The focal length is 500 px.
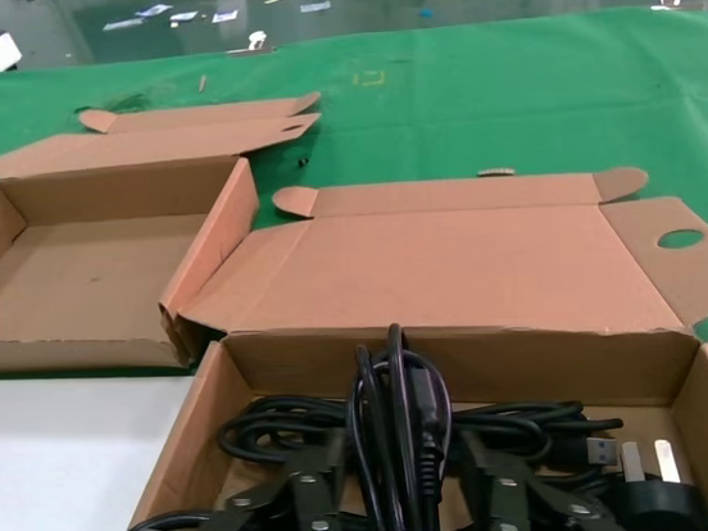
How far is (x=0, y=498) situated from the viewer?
0.961 feet

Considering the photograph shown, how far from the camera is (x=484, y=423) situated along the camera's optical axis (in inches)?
9.64

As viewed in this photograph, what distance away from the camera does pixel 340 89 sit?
61.9 cm

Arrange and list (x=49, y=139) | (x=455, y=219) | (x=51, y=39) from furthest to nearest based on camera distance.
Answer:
(x=51, y=39) → (x=49, y=139) → (x=455, y=219)

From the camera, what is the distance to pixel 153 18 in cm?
357.2

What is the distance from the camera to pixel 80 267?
1.439 ft

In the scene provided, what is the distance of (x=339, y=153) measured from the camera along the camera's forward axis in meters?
0.510

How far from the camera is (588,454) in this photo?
0.233m

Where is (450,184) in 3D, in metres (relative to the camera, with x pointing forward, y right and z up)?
(0.435, 0.085, 0.071)

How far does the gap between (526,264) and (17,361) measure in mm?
345

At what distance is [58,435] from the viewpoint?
317 mm

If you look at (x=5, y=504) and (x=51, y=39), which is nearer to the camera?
(x=5, y=504)

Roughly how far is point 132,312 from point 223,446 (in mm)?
168

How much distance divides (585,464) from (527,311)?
79 millimetres

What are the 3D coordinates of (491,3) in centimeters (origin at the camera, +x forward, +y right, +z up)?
(297.1, 83.6, 159.3)

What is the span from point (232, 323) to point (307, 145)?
11.39 inches

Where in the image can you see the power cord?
(398,395)

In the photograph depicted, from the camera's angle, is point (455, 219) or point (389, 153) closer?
point (455, 219)
